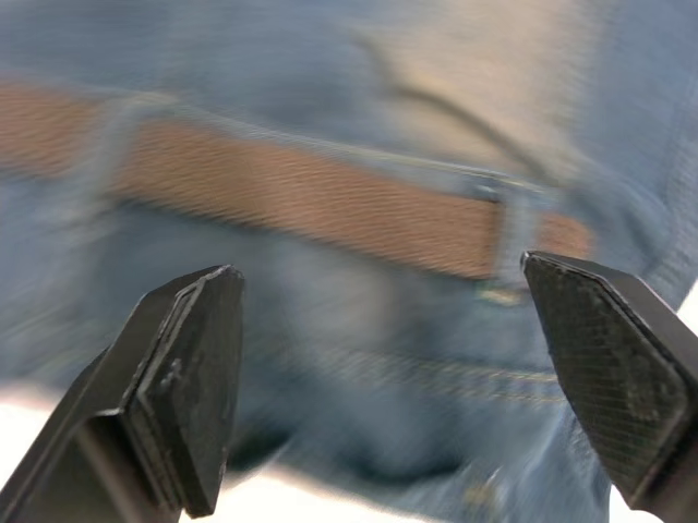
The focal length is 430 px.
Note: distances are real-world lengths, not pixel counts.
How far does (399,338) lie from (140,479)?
99 millimetres

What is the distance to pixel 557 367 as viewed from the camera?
0.09 m

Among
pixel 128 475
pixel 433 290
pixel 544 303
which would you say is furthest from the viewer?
pixel 433 290

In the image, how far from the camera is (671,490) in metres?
0.06

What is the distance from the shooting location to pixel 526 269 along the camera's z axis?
0.340 ft

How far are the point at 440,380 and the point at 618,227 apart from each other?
0.292 ft

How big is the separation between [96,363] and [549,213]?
0.15 metres

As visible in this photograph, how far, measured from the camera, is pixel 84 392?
0.192ft

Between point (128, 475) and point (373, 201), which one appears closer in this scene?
point (128, 475)

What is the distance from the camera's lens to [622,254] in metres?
0.15

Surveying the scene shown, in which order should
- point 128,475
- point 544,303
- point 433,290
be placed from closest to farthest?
point 128,475
point 544,303
point 433,290

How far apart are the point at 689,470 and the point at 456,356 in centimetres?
9.0

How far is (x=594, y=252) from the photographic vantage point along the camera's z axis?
15.1 cm

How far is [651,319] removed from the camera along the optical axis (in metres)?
0.07

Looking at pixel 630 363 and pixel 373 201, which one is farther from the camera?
pixel 373 201

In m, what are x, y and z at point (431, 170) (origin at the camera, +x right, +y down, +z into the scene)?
(0.032, -0.032, 0.157)

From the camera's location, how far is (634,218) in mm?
159

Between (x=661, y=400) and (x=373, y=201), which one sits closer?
(x=661, y=400)

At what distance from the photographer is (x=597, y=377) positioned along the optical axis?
2.93 inches

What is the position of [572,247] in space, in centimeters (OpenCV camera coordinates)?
(8.1, -0.4, 15.0)

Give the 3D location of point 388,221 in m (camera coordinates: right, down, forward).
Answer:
(0.015, -0.013, 0.146)

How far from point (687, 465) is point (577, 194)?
4.67 inches

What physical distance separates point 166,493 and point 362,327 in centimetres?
9.0
